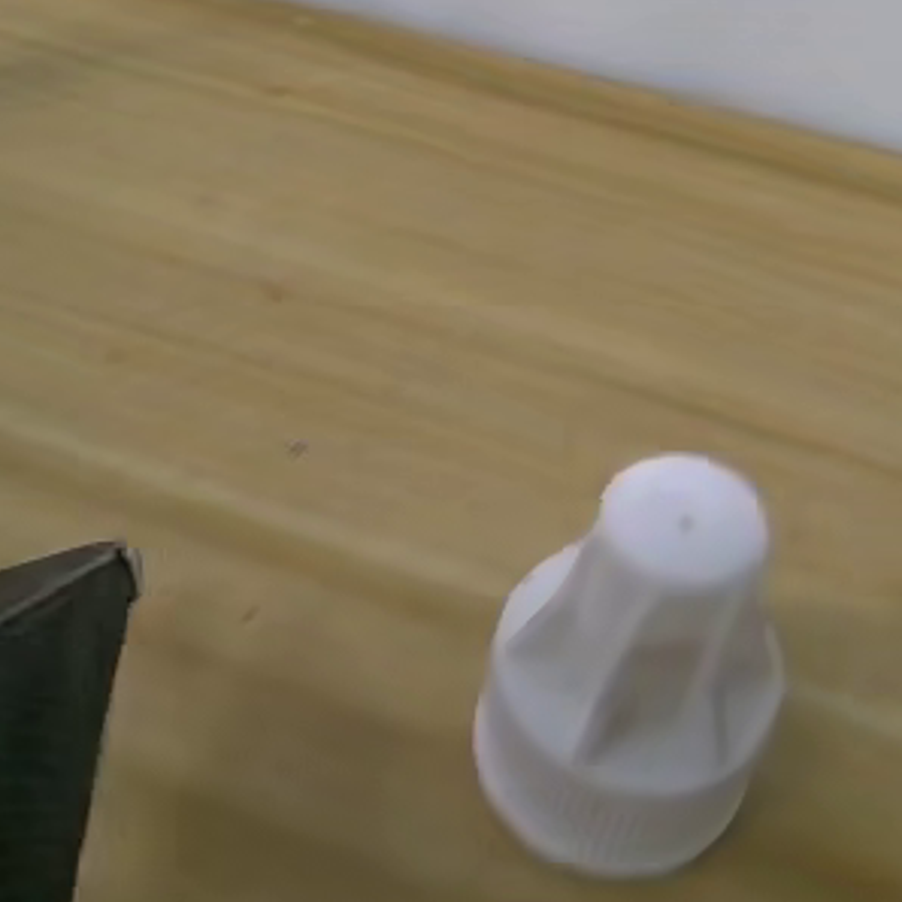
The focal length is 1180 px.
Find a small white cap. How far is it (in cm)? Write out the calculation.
Position in the image: (640, 667)
Edge pixels: (504, 612), (776, 714)
Apparent span = √((776 - 504)² + (714 - 612)²) = 290 px
Actual span ≈ 2.4 cm
Depth = focal length × actual span / apparent span = 1180 × 2.4 / 290 = 9.8 cm
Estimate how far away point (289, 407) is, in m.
0.139
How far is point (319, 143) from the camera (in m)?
0.179
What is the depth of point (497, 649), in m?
0.101
